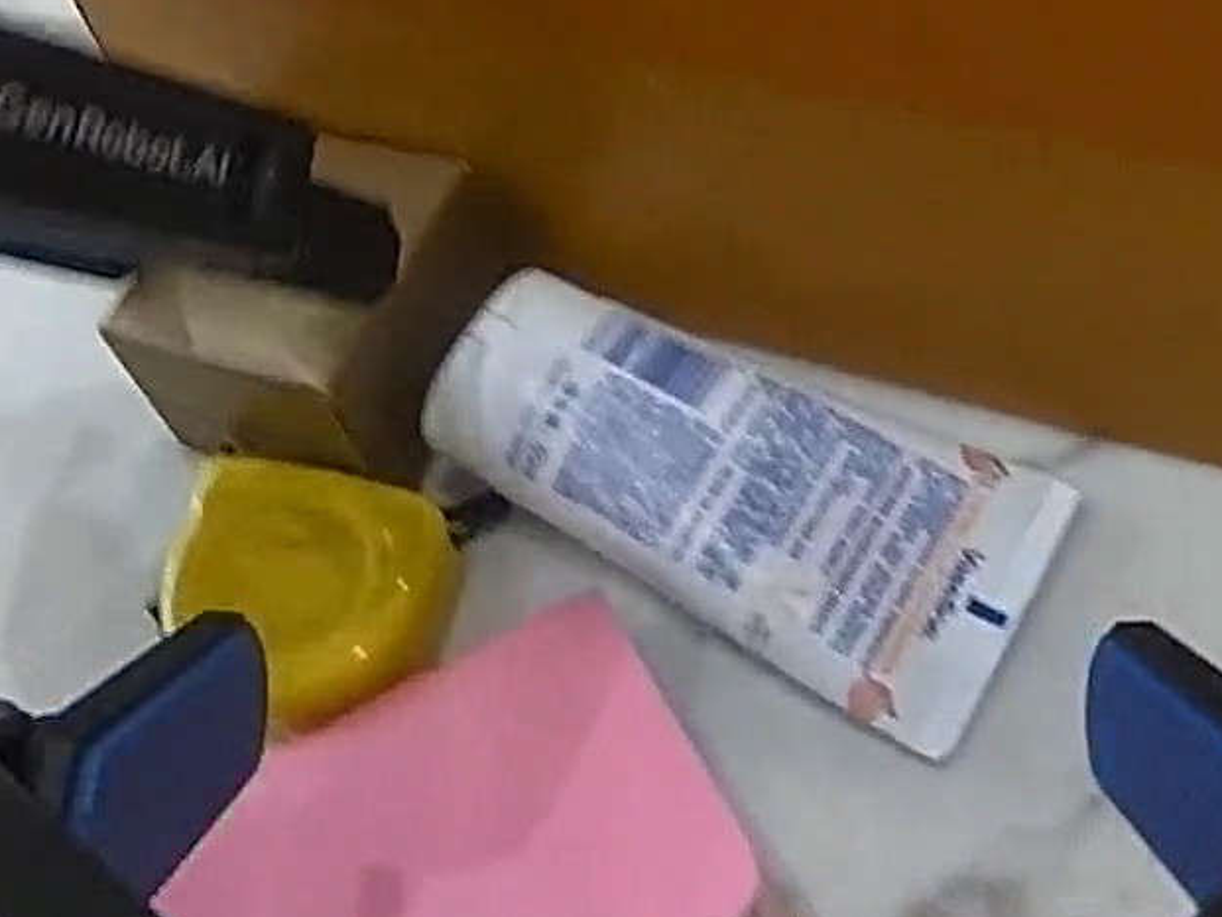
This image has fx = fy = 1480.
Input: Would the white tube be too wide for fingers opened to 7 cm?
Options: No | Yes
Output: No
Input: With respect to the yellow round case seen at (302, 567), is the white tube on the right or the left as seen in the photo?
Options: left | right
Output: right
Input: Would a person carrying the white tube over to the small gold box seen at (237, 359) have to move it toward the right or the left side of the photo?
Options: right | left
Output: left
